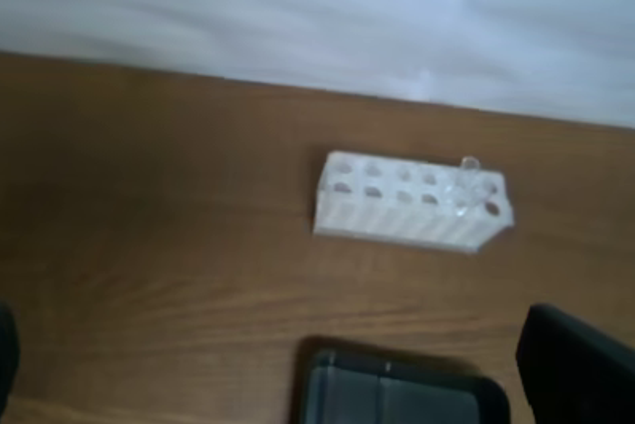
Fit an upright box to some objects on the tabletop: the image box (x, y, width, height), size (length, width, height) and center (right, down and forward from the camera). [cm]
1. white tube rack: [314, 151, 200, 102], [18.6, 5.6, 8.6], [8.9, -0.6, 55.0] cm

